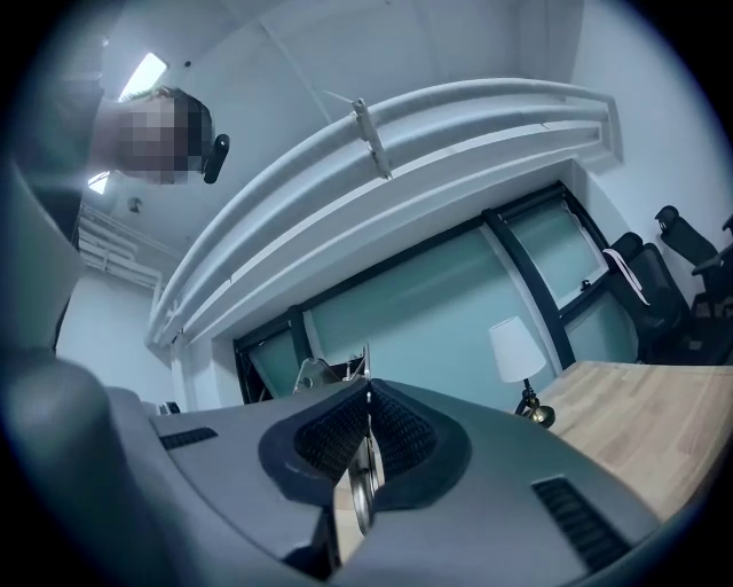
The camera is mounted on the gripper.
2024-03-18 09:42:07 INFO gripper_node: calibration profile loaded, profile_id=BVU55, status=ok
(1) How far into the scene is the point at (485, 304), counting from the camera? No need to be exact.
Solution: 100 centimeters.
(2) Between the lamp seen at (515, 354) and the point at (404, 295), what's the distance? No need to be exact.
Solution: 81 centimeters.
(3) What's the camera depth reading for the point at (352, 205)? No need to be exact.
Solution: 95 centimeters.
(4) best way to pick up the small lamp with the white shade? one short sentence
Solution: Grip it by the base or stem rather than the shade so the shade doesn't get crushed.
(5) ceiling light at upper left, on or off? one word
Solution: On
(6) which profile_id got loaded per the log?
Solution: BVU55
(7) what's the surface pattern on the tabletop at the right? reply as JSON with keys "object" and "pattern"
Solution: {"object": "tabletop", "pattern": "wood grain in joined strips"}
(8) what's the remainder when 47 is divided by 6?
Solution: 5
